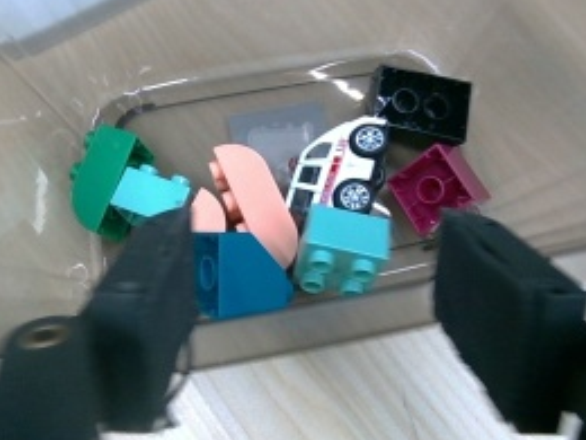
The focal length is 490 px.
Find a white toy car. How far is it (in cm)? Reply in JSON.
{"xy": [339, 170], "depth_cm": 21.2}
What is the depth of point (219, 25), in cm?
27.8
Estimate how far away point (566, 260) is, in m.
0.117
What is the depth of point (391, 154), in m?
0.251
